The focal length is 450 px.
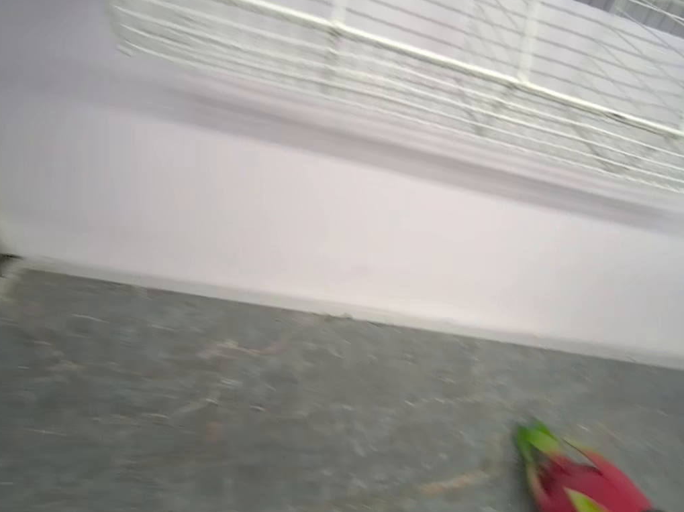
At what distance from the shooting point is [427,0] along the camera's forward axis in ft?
1.27

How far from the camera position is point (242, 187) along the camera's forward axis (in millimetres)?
486

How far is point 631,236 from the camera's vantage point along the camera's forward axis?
1.666 feet

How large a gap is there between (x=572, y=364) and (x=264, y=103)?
1.495ft

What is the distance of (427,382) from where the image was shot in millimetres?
472

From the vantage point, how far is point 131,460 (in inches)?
14.28

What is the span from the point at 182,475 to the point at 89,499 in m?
0.06

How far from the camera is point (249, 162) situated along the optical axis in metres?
0.47

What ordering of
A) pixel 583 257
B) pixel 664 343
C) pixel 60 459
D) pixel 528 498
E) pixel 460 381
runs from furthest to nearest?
1. pixel 664 343
2. pixel 583 257
3. pixel 460 381
4. pixel 528 498
5. pixel 60 459

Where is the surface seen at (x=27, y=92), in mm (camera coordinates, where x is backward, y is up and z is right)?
(-443, 132, -271)

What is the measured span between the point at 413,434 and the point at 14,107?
1.499 feet

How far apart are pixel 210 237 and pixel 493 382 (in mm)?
347

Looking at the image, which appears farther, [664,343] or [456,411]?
[664,343]

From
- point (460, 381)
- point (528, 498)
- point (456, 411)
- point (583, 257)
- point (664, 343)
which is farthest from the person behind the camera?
point (664, 343)

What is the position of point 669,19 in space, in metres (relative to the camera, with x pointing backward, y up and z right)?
(-0.387, 0.199, 0.296)

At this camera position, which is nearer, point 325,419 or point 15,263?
point 325,419

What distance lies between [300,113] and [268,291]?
0.20m

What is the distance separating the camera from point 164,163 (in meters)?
0.47

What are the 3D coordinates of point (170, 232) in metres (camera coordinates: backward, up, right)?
(-0.514, 0.021, -0.179)

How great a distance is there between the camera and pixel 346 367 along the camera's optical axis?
470 mm

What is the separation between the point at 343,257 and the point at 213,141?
175 millimetres

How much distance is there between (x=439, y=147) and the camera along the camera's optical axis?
1.510 ft

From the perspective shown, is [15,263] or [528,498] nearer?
[528,498]
